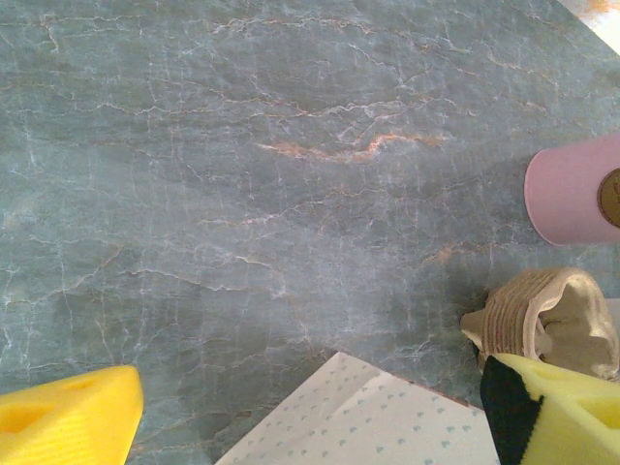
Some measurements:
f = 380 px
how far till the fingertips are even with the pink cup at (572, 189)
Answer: 26.8 cm
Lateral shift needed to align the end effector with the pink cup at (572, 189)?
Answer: 24.2 cm to the right
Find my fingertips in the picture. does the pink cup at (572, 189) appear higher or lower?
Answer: higher
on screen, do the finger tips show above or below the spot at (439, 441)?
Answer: above
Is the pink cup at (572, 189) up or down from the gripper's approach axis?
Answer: down
